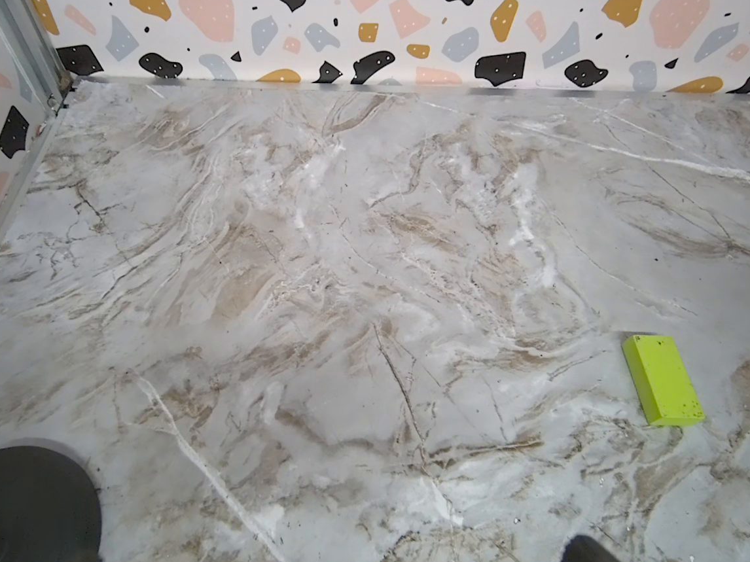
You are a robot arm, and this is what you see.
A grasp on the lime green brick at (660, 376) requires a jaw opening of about 1.5 inches.
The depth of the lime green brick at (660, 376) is 11.9 inches.
